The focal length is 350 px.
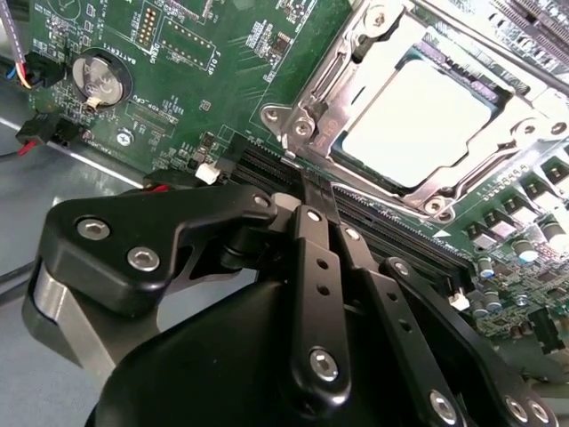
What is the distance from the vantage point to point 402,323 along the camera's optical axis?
0.277ft

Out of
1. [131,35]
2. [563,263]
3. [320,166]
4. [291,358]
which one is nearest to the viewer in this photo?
[291,358]

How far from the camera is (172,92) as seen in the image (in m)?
0.14

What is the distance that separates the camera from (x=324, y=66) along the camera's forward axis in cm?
12.3

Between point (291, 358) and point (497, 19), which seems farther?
point (497, 19)

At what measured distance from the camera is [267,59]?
0.13 metres

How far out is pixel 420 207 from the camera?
0.16m

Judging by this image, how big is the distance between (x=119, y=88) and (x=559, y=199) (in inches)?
7.37

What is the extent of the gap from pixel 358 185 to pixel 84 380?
0.13 m

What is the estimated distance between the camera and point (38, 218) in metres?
0.14

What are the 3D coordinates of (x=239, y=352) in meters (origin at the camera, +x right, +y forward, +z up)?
(-0.008, 0.066, -0.027)

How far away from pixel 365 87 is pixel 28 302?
0.12m

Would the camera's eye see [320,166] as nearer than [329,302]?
No

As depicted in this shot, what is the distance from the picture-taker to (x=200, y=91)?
14.1 centimetres

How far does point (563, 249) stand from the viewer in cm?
17.1

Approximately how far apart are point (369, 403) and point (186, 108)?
0.415 feet

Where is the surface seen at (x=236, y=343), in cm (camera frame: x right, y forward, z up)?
(-0.9, 6.8, -2.6)

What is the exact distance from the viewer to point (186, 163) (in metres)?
0.17

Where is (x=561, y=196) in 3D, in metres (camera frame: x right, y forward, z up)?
(0.117, 0.146, 0.006)

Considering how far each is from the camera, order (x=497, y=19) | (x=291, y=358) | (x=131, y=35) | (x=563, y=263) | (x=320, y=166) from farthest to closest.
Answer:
(x=563, y=263) > (x=320, y=166) > (x=131, y=35) > (x=497, y=19) > (x=291, y=358)

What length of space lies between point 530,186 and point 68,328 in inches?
6.77

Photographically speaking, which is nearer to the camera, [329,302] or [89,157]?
[329,302]

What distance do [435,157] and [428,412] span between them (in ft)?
0.33
